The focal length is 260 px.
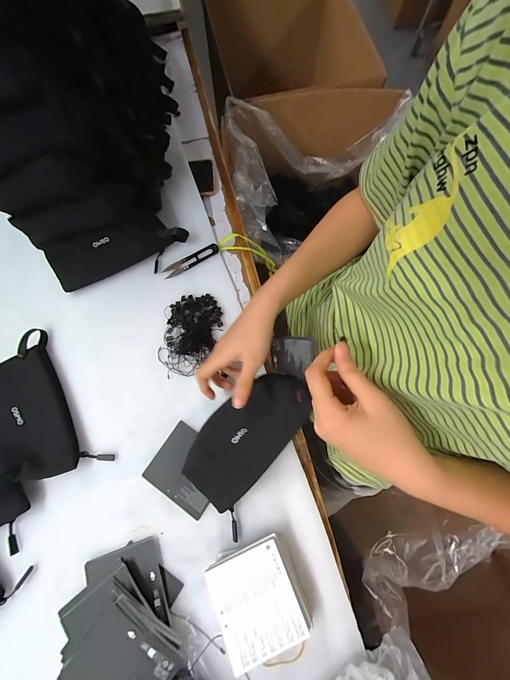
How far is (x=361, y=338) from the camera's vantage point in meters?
0.30

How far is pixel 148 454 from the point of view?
0.37 m

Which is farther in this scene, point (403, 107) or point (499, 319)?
point (403, 107)

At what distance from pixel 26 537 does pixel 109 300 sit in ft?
1.13

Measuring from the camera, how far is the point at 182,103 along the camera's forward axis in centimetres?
54.2

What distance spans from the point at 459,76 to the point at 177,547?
0.54 meters

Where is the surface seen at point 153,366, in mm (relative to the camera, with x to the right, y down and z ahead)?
(-157, 41, 404)

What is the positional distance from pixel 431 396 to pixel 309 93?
95.3 cm

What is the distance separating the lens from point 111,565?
336 millimetres

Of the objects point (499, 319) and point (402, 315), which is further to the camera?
point (402, 315)

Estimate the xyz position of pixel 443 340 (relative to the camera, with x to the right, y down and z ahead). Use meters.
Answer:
(0.153, 0.001, 0.211)

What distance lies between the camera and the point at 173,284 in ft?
1.45

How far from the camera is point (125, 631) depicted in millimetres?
295

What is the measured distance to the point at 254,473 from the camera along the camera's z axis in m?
0.33

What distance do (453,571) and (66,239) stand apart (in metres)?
0.86

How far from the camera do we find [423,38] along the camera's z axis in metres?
1.54

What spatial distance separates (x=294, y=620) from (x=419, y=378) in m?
0.31

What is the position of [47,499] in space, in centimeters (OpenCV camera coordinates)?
(-28.7, 22.1, 36.1)

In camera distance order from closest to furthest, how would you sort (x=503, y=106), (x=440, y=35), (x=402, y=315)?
(x=503, y=106) → (x=402, y=315) → (x=440, y=35)

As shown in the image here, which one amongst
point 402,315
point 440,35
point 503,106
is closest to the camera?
point 503,106

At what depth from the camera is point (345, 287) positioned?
31.4 centimetres

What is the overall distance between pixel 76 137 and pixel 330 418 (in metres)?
0.42

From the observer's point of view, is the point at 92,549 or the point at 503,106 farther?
the point at 92,549
